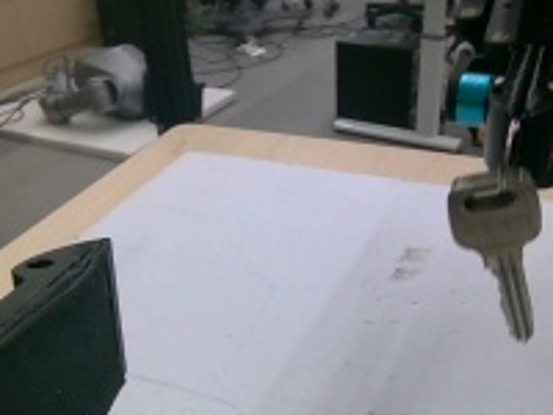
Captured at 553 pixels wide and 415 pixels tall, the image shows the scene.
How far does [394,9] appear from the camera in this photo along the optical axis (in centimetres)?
355.7

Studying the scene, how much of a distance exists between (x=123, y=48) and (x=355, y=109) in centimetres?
90.2

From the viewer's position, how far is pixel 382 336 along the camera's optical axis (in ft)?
1.360

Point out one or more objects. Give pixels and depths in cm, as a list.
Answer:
- silver key (493, 236): 15.6 cm

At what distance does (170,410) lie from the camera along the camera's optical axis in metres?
0.371

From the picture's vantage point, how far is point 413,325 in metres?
0.422

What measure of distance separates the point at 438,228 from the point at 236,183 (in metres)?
0.214

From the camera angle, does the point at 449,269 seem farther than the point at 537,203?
Yes

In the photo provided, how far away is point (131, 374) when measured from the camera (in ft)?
1.313

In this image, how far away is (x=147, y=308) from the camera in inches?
18.10

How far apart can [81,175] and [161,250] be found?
5.570 ft

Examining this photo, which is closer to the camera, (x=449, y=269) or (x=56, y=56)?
(x=449, y=269)

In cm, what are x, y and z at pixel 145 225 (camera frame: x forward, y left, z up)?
(56.4, 11.9, -1.7)

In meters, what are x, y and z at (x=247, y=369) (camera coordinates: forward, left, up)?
(0.397, 0.019, -0.107)

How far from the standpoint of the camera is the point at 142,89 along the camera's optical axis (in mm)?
2316

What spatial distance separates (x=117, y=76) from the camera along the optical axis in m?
2.267

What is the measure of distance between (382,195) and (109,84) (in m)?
1.897

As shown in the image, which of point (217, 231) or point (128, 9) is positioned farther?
point (128, 9)
